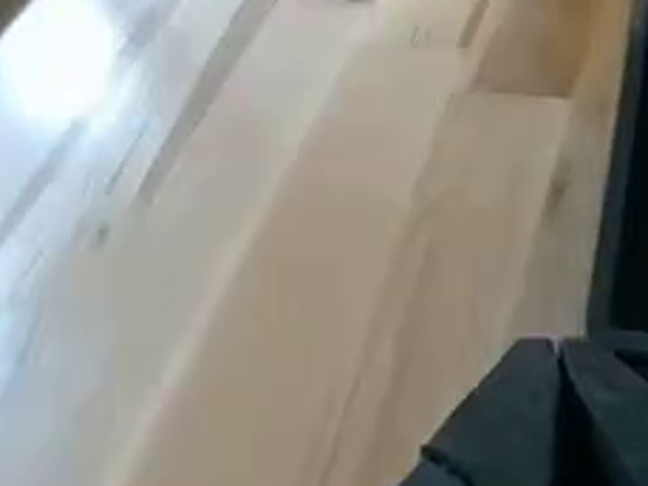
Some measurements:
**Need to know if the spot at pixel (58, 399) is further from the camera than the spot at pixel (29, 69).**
no

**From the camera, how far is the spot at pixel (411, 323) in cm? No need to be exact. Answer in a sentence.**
The z-distance from the camera to the spot at pixel (411, 323) is 27 centimeters.

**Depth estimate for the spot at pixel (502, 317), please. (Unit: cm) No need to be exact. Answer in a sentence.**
The camera sees the spot at pixel (502, 317) at a depth of 27 centimeters.

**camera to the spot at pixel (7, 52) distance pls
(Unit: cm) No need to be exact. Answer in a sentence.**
Along the camera's viewing axis, the spot at pixel (7, 52) is 42 centimeters out.

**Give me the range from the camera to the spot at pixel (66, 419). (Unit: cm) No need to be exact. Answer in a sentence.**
From the lens, the spot at pixel (66, 419) is about 29 centimeters away.

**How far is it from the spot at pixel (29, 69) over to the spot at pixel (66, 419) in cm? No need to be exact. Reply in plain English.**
Straight-line distance, the spot at pixel (29, 69) to the spot at pixel (66, 419): 18 centimeters.

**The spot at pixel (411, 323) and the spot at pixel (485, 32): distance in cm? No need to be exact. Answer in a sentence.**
The Euclidean distance from the spot at pixel (411, 323) to the spot at pixel (485, 32) measures 13 centimeters.

